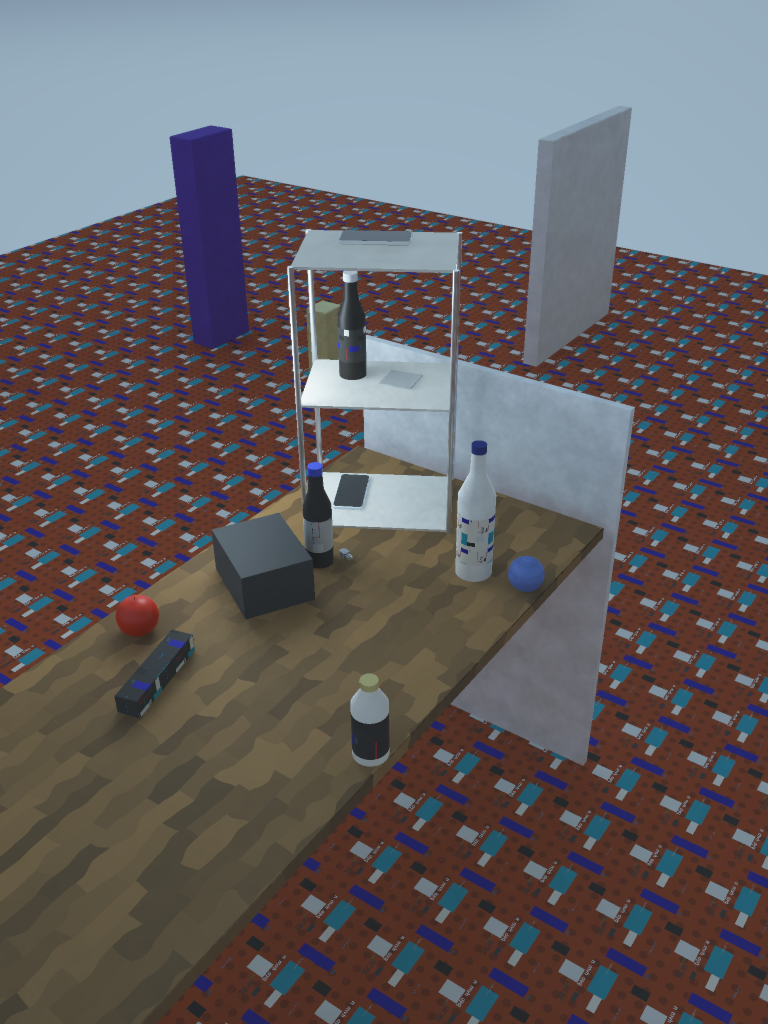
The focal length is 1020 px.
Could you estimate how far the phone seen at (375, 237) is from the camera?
About 2.08 m.
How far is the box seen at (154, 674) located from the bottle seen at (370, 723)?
About 0.43 m.
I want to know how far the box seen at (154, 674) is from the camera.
About 1.81 m.
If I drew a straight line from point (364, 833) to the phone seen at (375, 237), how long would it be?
About 1.42 m.
